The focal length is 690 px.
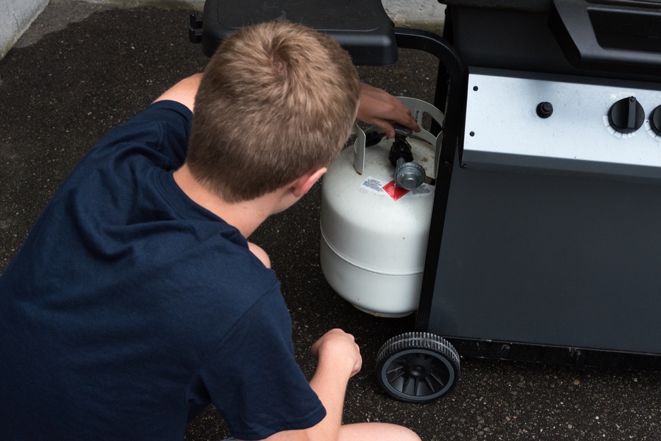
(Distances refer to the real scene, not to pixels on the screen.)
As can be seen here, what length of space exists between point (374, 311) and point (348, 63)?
0.92 m

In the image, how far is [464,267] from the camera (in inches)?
63.6

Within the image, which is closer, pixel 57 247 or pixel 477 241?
pixel 57 247

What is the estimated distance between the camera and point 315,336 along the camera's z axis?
2125 millimetres

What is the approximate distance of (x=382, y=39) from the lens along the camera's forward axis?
127 centimetres

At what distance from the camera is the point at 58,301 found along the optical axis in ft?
3.10

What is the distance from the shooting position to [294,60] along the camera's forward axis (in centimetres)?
98

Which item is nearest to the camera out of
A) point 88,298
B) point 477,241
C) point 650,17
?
point 88,298

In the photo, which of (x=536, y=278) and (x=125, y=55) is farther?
(x=125, y=55)

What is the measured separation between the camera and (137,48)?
3312 millimetres

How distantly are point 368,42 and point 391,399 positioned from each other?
3.53 ft

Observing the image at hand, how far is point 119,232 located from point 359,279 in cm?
87

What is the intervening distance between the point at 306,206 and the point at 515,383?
103 cm

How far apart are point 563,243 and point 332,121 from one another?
76 centimetres

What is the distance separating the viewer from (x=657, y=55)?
1174 mm

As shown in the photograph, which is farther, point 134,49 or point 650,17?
point 134,49

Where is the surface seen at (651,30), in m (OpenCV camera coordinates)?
(0.60, -0.36, 1.28)

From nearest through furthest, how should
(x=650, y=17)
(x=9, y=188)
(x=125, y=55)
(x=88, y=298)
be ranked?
(x=88, y=298) → (x=650, y=17) → (x=9, y=188) → (x=125, y=55)

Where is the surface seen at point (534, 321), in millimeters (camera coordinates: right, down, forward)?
(514, 255, 1726)

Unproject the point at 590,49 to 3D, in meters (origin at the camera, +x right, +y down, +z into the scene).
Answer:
(0.44, -0.29, 1.17)

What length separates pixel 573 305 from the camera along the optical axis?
1.67 metres

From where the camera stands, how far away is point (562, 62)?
52.2 inches

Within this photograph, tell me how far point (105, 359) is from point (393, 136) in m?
0.92
